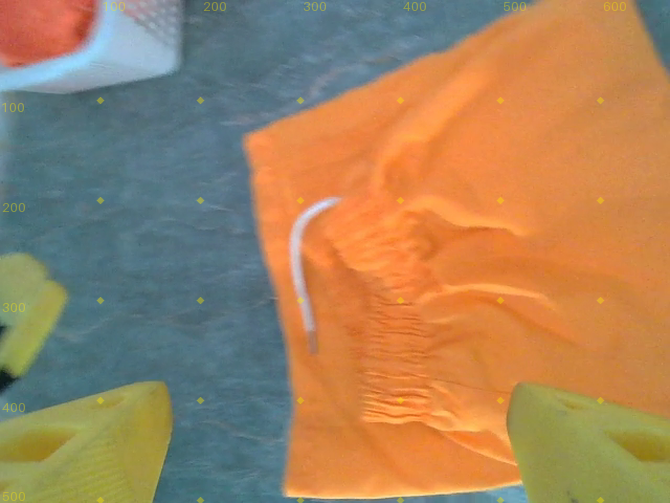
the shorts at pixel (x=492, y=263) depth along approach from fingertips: 145 millimeters
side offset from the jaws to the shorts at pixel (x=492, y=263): right by 90 millimeters
